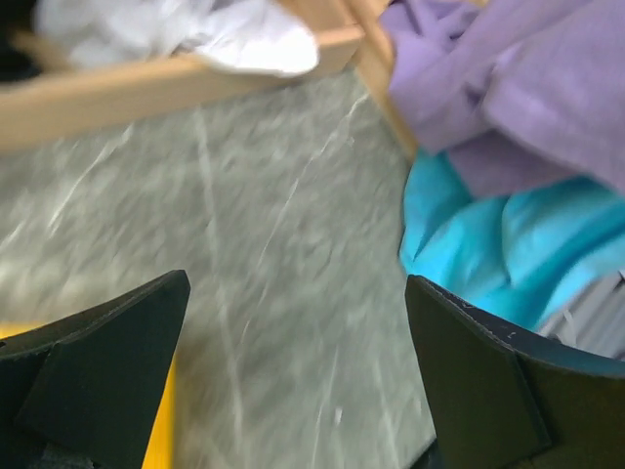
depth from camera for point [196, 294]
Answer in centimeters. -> 29.3 cm.
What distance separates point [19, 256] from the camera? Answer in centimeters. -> 25.3 cm.
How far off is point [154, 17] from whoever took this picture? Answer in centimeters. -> 29.1 cm.
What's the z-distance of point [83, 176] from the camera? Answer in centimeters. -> 28.4 cm.
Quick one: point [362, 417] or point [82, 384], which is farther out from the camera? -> Point [362, 417].
